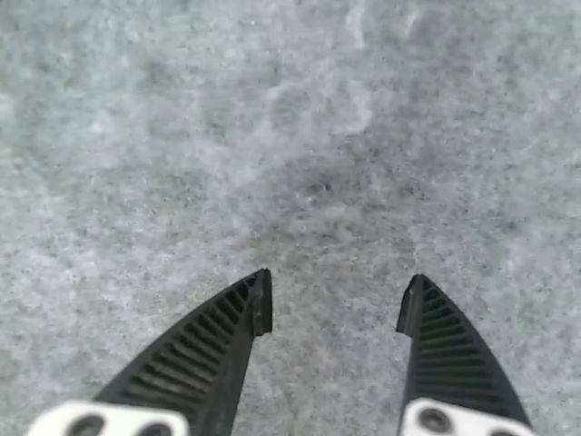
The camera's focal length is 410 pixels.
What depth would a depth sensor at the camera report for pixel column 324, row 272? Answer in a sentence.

The distance from the camera to pixel column 324, row 272 is 5.7 inches.

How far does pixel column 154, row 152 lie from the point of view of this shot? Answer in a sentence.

Along the camera's viewing axis, pixel column 154, row 152 is 5.4 inches out.

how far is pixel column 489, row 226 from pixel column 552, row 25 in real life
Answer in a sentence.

The segment joining pixel column 552, row 25 and pixel column 489, row 226 has a length of 2.8 inches.

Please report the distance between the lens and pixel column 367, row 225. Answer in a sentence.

The photo places pixel column 367, row 225 at a depth of 5.6 inches.

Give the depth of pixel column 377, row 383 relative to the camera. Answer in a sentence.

The distance from the camera to pixel column 377, row 383 is 5.9 inches.

